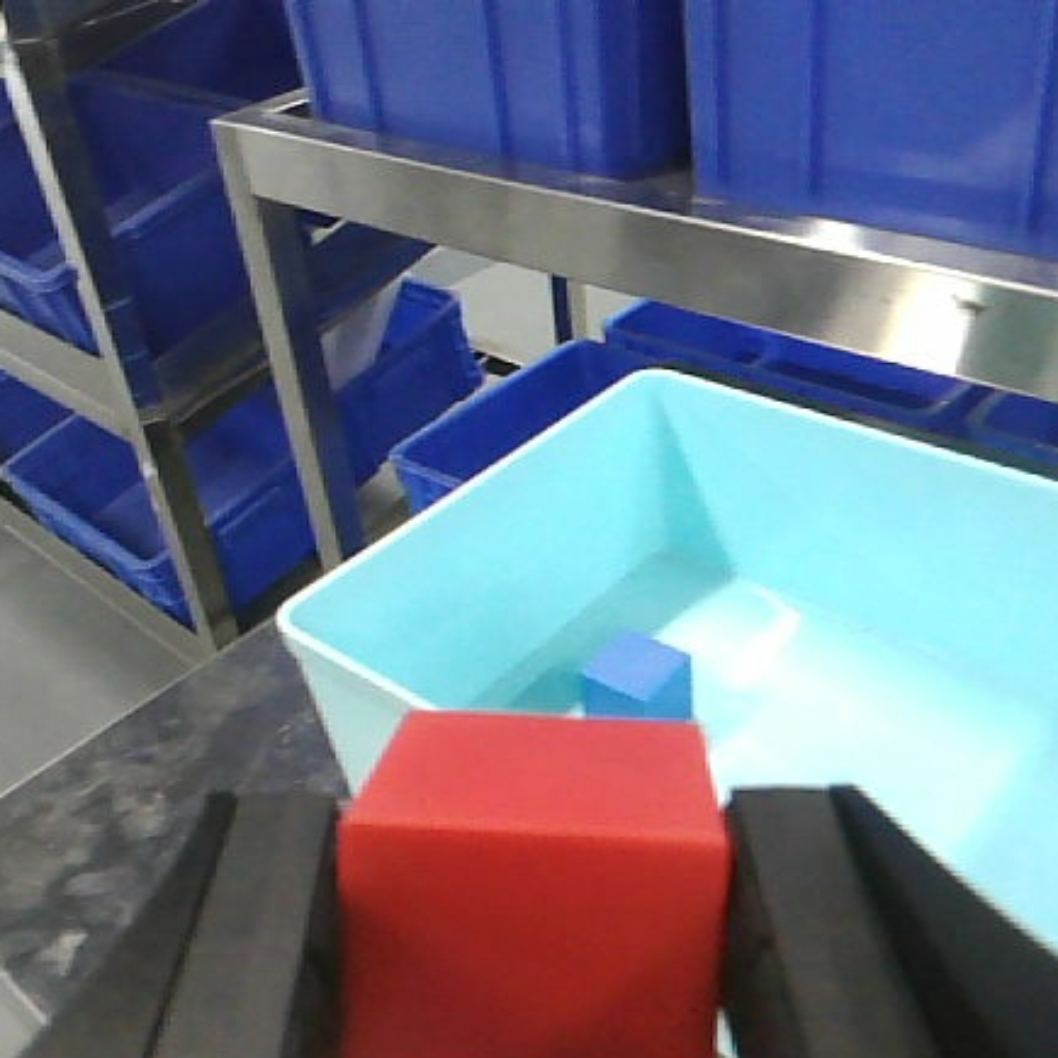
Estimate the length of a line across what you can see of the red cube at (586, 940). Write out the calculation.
Real span ~ 3.3 cm
Opposite edges: (346, 940), (721, 940)
Apparent span = 721 - 346 = 375 px
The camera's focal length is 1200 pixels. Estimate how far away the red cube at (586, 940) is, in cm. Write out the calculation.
Distance = focal length * real span / apparent span = 1200 * 3.3 / 375 = 10.6 cm
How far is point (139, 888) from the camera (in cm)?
48.0
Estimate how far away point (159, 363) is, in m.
1.324
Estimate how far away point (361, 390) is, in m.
1.662
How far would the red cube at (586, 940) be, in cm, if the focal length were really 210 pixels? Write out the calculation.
Distance = focal length * real span / apparent span = 210 * 3.3 / 375 = 1.8 cm
